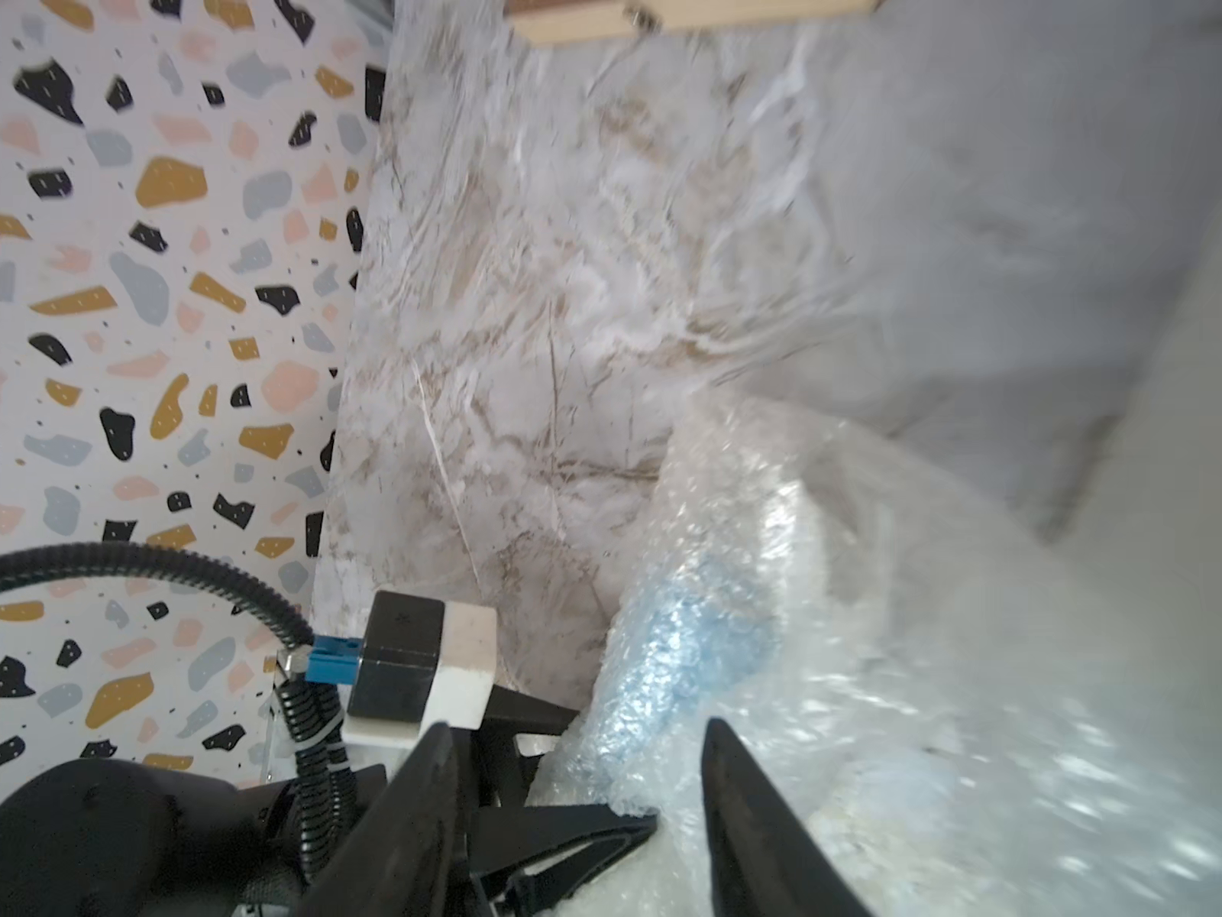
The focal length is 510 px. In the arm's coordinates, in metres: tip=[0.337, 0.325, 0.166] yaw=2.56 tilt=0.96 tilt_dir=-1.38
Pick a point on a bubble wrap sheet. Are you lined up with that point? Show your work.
Bubble wrap sheet: pixel (982, 810)
Going straight down, the gripper lands at: (851, 645)
Gap right in the picture ≈ 0.036 m
Gap up in the picture ≈ -0.044 m
Picture right, in the arm's axes = (cos(yaw), sin(yaw)) = (cos(2.56), sin(2.56)) = (-0.836, 0.549)
Picture up, in the arm's axes = (-sin(yaw), cos(yaw)) = (-0.549, -0.836)
Move = gap right × picture right + gap up × picture up = 0.036 × (-0.836, 0.549) + (-0.044) × (-0.549, -0.836) = (-0.006, 0.057) m
Goal = tip + move = (0.337, 0.325) + (-0.006, 0.057) = (0.331, 0.382) m
Length of the move = √((-0.006)² + 0.057²) = 0.057 m
Lined up (within 0.02 m)? 0.057 ≥ 0.02, so no
